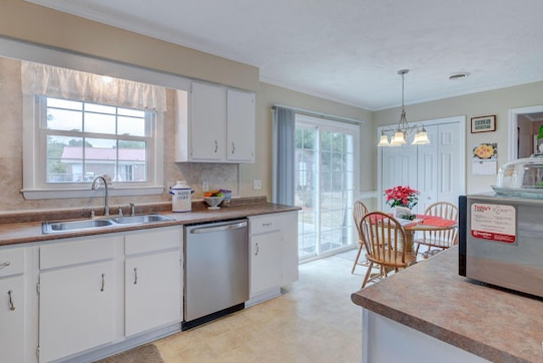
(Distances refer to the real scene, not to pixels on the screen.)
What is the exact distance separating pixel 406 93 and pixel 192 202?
3.45 metres

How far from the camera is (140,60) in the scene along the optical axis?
2.44 meters

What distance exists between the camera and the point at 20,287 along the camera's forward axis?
176 cm

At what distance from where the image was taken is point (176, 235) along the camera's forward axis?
2.35 meters

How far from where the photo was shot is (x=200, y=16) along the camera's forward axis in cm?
225

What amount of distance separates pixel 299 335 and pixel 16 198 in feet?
8.02

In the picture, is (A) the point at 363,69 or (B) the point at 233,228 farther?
(A) the point at 363,69

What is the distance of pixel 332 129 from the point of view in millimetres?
4521

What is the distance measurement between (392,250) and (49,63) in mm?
3393

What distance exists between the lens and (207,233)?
8.14 ft

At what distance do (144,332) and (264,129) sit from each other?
2.47 metres

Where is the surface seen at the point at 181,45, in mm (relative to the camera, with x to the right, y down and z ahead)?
(-830, -1260, 2654)

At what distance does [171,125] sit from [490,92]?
4.13 meters

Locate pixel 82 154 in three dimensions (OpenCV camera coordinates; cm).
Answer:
(-165, -23, 254)

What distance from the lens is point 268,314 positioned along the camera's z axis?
108 inches

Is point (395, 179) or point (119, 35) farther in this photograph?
point (395, 179)

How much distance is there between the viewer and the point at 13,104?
2.19m

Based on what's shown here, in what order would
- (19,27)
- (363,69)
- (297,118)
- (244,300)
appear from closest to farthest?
(19,27), (244,300), (363,69), (297,118)

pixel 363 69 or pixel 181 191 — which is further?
pixel 363 69

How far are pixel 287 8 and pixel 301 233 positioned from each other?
2.90 m

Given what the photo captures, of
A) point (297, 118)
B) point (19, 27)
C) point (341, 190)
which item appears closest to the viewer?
point (19, 27)

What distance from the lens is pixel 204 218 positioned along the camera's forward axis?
2.49m

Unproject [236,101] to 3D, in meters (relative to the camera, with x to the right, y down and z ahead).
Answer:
(-0.37, -0.86, 3.09)
